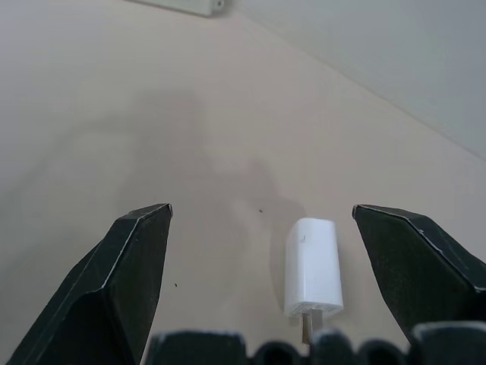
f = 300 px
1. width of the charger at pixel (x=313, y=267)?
About 0.031 m
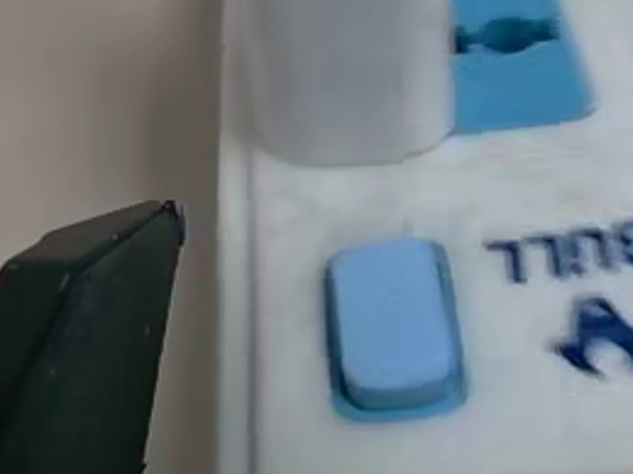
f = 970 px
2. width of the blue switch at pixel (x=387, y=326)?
About 0.012 m
